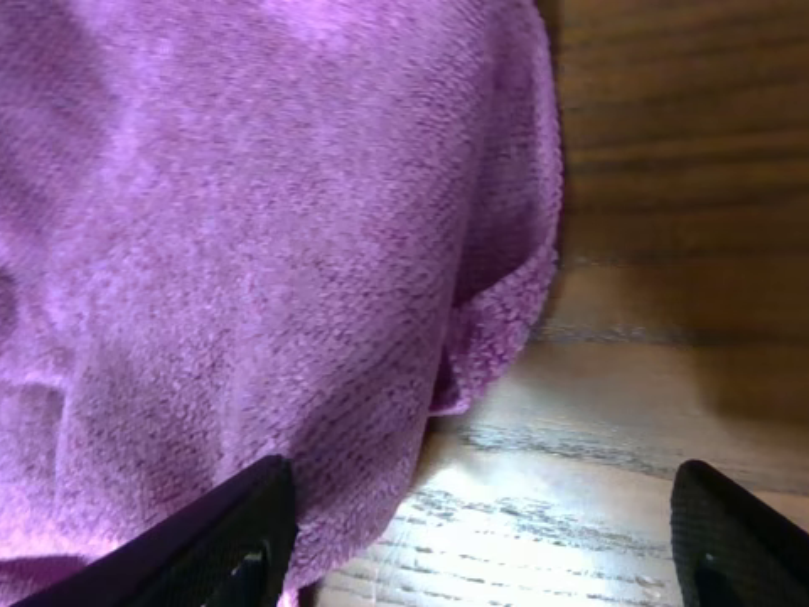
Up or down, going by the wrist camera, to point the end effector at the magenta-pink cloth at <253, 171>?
Up
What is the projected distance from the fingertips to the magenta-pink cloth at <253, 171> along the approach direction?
About 0.059 m
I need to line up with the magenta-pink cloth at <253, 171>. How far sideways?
0.054 m to the left
